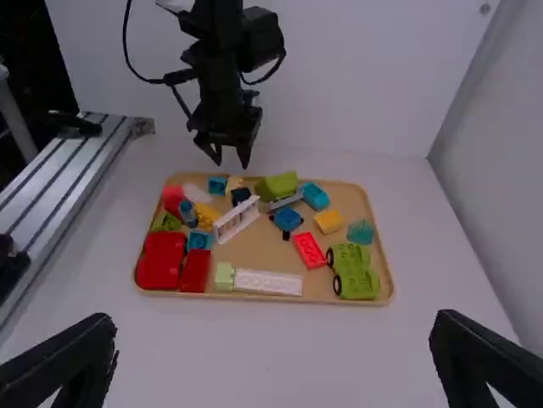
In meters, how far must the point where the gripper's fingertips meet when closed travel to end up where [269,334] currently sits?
0.36

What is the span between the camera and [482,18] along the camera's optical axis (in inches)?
22.42

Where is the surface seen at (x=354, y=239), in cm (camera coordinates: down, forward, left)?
(5.2, 55.7, -13.6)

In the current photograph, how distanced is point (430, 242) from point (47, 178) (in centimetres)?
66.3

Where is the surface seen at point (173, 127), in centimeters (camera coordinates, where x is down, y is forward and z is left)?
(-18.0, 74.1, 22.1)

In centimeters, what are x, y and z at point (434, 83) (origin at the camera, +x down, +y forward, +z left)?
(-24.4, 65.0, -31.9)

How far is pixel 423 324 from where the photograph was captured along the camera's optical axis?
1.514ft

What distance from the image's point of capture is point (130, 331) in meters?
0.42

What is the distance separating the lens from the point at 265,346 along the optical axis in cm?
42.0

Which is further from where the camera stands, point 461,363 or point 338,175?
point 338,175

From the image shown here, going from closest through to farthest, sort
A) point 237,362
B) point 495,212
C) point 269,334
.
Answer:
point 237,362, point 269,334, point 495,212

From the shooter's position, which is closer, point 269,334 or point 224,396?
point 224,396

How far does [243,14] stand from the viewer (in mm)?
421

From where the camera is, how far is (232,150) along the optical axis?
725mm

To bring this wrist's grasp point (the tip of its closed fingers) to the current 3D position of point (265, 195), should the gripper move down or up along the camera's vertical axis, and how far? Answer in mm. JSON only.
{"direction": "up", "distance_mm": 57}

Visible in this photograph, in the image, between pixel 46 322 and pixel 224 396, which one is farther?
pixel 46 322

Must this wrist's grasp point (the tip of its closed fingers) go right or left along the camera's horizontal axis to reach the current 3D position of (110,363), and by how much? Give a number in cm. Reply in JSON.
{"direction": "left", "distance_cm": 4.7}

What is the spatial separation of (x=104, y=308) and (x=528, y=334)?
588 mm

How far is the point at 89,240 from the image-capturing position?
1.692ft

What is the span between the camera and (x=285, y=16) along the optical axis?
1.901 feet

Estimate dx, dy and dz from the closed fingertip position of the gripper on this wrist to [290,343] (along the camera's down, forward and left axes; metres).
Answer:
(0.138, 0.329, -0.022)

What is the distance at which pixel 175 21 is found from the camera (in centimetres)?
59.2

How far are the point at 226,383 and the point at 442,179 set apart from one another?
61.4cm

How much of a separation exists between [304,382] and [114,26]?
0.66 metres

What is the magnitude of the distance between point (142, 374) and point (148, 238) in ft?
0.61

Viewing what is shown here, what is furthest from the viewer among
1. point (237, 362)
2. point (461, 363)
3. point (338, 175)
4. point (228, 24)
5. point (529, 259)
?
point (338, 175)

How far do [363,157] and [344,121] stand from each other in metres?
0.10
